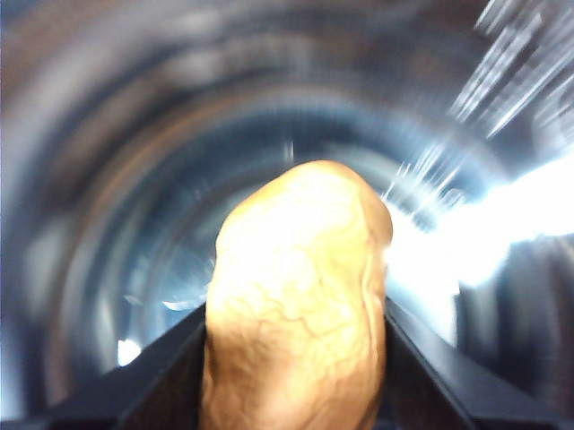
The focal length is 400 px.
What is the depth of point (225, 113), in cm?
16.5
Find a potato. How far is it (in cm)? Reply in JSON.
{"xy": [296, 340], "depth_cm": 9.0}
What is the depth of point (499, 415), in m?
0.068
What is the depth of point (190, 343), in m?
0.096
